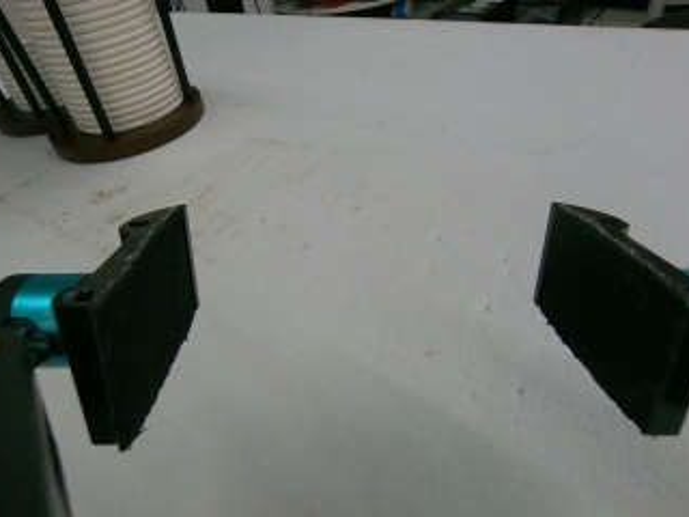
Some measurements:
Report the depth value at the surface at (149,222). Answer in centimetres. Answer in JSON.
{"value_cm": 9.5}
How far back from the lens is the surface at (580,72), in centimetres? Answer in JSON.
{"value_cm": 30.2}
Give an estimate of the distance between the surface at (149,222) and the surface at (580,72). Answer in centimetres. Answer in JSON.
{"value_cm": 30.3}
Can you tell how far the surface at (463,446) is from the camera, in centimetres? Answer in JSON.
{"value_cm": 12.8}
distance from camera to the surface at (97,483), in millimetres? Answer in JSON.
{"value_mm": 132}
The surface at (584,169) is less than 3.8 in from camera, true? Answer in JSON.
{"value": false}
